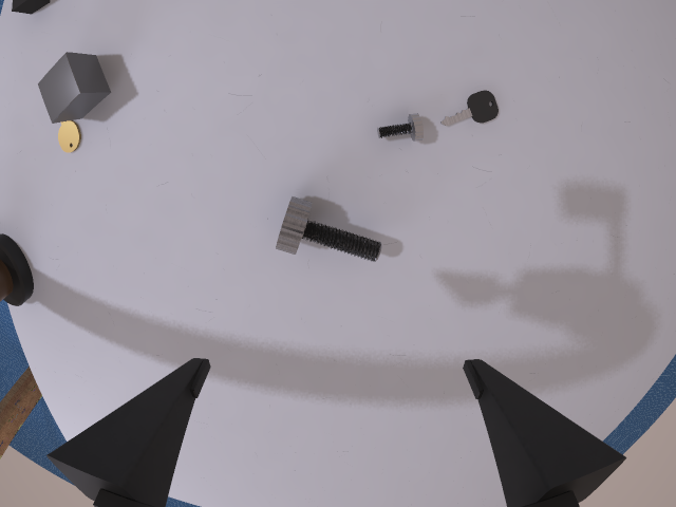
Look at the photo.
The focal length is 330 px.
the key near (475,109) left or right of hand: Right.
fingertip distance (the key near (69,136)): 28.7 cm.
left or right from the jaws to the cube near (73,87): Left.
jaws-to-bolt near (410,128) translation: Right: 4.9 cm / up: 7.2 cm / forward: 14.0 cm.
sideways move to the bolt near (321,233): Left: 1.1 cm.
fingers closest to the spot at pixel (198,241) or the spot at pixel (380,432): The spot at pixel (198,241).
